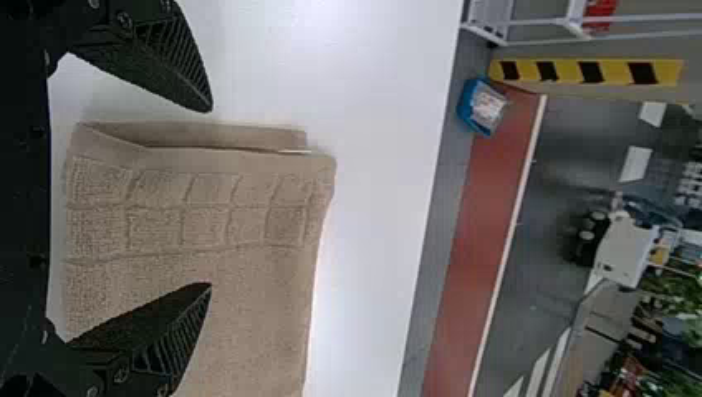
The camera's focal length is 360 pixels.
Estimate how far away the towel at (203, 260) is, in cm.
23.7
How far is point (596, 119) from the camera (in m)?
3.658
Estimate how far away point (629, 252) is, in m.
3.975
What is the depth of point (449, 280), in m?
2.278
